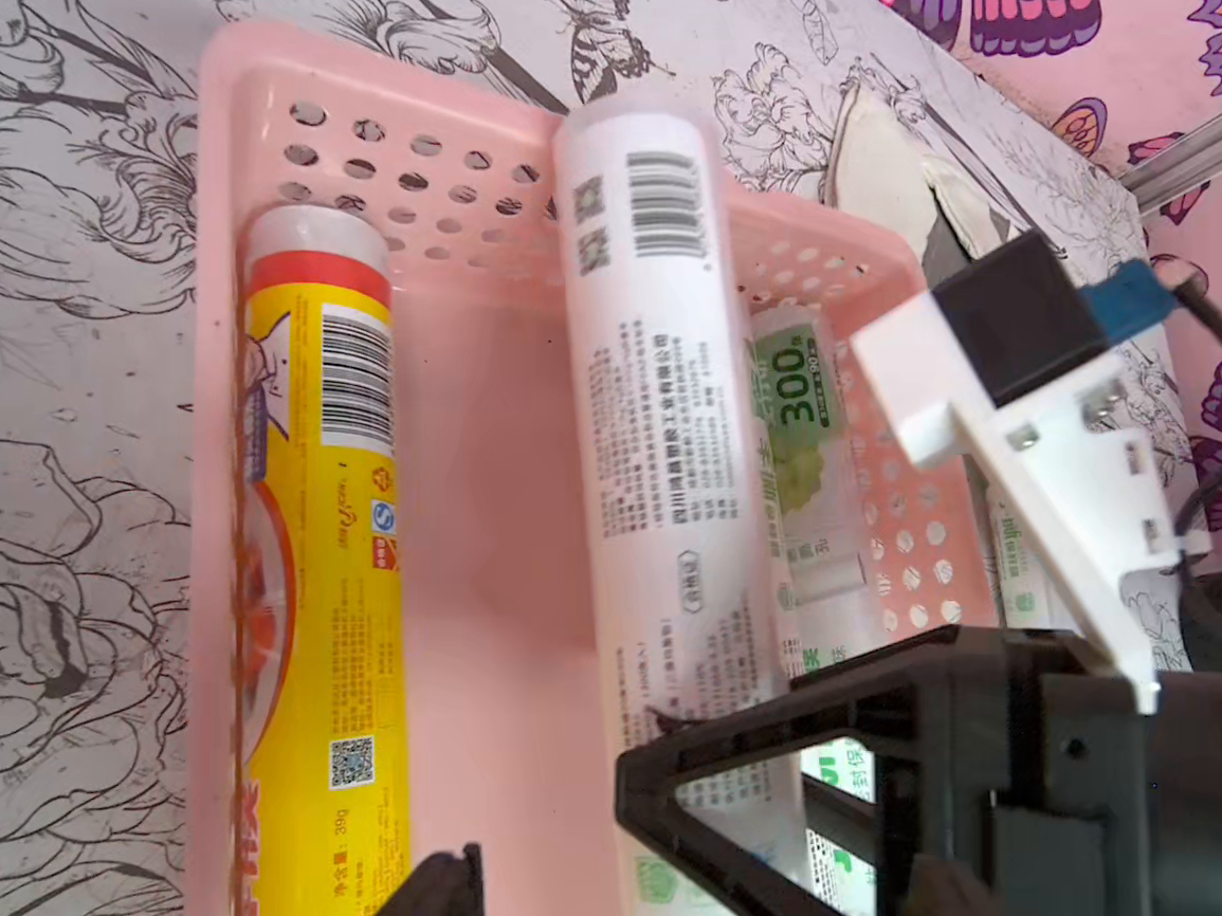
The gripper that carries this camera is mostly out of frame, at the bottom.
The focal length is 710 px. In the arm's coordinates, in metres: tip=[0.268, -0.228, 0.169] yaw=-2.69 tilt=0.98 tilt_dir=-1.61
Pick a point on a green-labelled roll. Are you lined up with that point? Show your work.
Green-labelled roll: pixel (801, 401)
Where the gripper would land, going straight down: (406, 827)
Gap right in the image ≈ 0.127 m
Gap up in the image ≈ 0.151 m
Image right, in the arm's axes = (cos(yaw), sin(yaw)) = (cos(-2.69), sin(-2.69)) = (-0.900, -0.436)
Image up, in the arm's axes = (-sin(yaw), cos(yaw)) = (0.436, -0.900)
Move = gap right · image right + gap up · image up = 0.127 · (-0.900, -0.436) + 0.151 · (0.436, -0.900) = (-0.048, -0.191) m
Target = tip + move = (0.268, -0.228) + (-0.048, -0.191) = (0.220, -0.419) m
Length of the move = √((-0.048)² + (-0.191)²) = 0.197 m
Lined up (within 0.02 m)? 0.197 ≥ 0.02, so no
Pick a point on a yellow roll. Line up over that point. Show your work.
Yellow roll: pixel (317, 553)
Where the gripper would land, going straight down: (406, 827)
Gap right in the image ≈ -0.041 m
Gap up in the image ≈ 0.064 m
Image right, in the arm's axes = (cos(yaw), sin(yaw)) = (cos(-2.69), sin(-2.69)) = (-0.900, -0.436)
Image up, in the arm's axes = (-sin(yaw), cos(yaw)) = (0.436, -0.900)
Move = gap right · image right + gap up · image up = -0.041 · (-0.900, -0.436) + 0.064 · (0.436, -0.900) = (0.065, -0.040) m
Target = tip + move = (0.268, -0.228) + (0.065, -0.040) = (0.333, -0.268) m
Length of the move = √(0.065² + (-0.040)²) = 0.076 m
Lined up already (within 0.02 m)? 0.076 ≥ 0.02, so no
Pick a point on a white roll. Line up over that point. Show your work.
White roll: pixel (662, 422)
Where the gripper would land, going straight down: (406, 827)
Gap right in the image ≈ 0.022 m
Gap up in the image ≈ 0.091 m
Image right, in the arm's axes = (cos(yaw), sin(yaw)) = (cos(-2.69), sin(-2.69)) = (-0.900, -0.436)
Image up, in the arm's axes = (-sin(yaw), cos(yaw)) = (0.436, -0.900)
Move = gap right · image right + gap up · image up = 0.022 · (-0.900, -0.436) + 0.091 · (0.436, -0.900) = (0.020, -0.091) m
Target = tip + move = (0.268, -0.228) + (0.020, -0.091) = (0.288, -0.319) m
Length of the move = √(0.020² + (-0.091)²) = 0.093 m
Lined up already (within 0.02 m)? 0.093 ≥ 0.02, so no
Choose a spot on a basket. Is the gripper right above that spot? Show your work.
Basket: pixel (213, 309)
Where the gripper would land, going straight down: (406, 827)
Gap right in the image ≈ -0.072 m
Gap up in the image ≈ 0.101 m
Image right, in the arm's axes = (cos(yaw), sin(yaw)) = (cos(-2.69), sin(-2.69)) = (-0.900, -0.436)
Image up, in the arm's axes = (-sin(yaw), cos(yaw)) = (0.436, -0.900)
Move = gap right · image right + gap up · image up = -0.072 · (-0.900, -0.436) + 0.101 · (0.436, -0.900) = (0.109, -0.060) m
Target = tip + move = (0.268, -0.228) + (0.109, -0.060) = (0.377, -0.288) m
Length of the move = √(0.109² + (-0.060)²) = 0.124 m
Lined up (within 0.02 m)? 0.124 ≥ 0.02, so no
